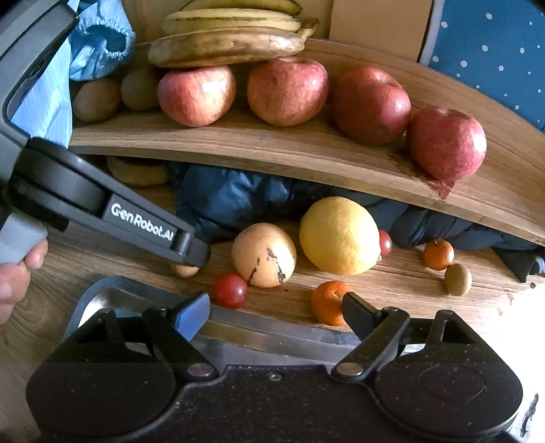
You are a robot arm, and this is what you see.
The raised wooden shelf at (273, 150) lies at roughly 18.2 cm from the camera.
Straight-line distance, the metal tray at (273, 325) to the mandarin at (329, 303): 4.0 cm.
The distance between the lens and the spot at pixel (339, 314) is 16.1 cm.
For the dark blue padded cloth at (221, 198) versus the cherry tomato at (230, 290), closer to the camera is the cherry tomato.
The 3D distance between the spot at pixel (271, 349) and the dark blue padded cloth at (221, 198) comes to 11.8 cm.
